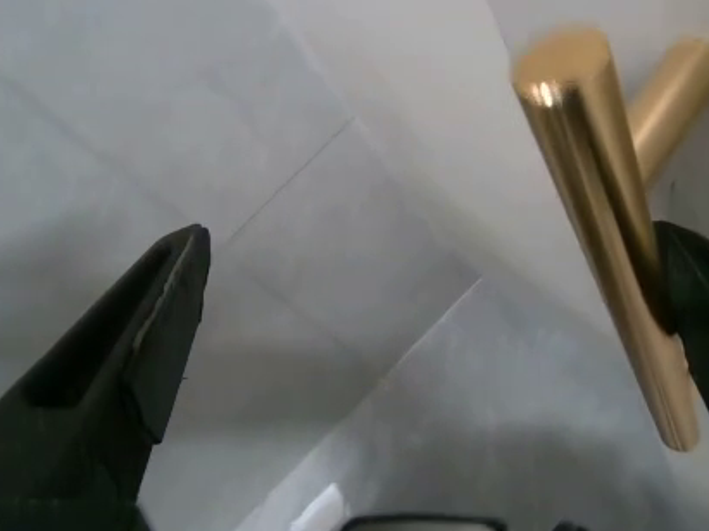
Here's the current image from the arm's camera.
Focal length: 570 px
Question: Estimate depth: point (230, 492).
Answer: Approx. 87.1 cm

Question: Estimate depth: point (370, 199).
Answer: Approx. 69.4 cm

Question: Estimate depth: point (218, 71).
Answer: Approx. 52.1 cm

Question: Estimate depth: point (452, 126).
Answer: Approx. 41.8 cm

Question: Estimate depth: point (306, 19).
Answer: Approx. 49.1 cm

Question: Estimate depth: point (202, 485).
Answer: Approx. 83.5 cm

